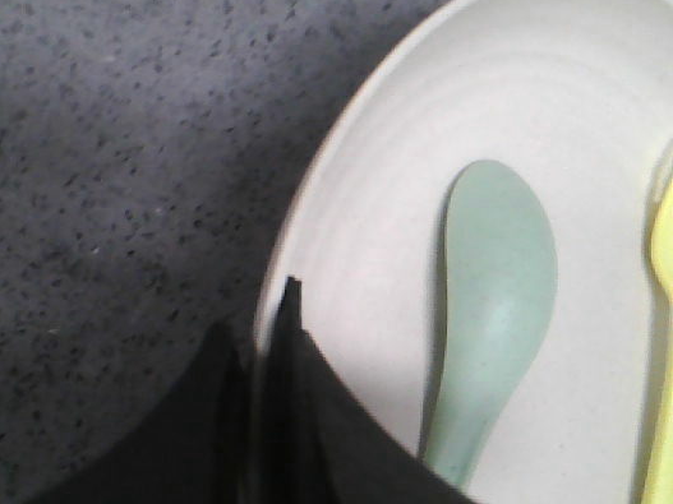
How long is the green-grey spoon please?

0.086 m

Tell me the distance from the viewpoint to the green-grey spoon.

0.186 m

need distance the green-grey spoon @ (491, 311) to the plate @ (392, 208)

0.045 m

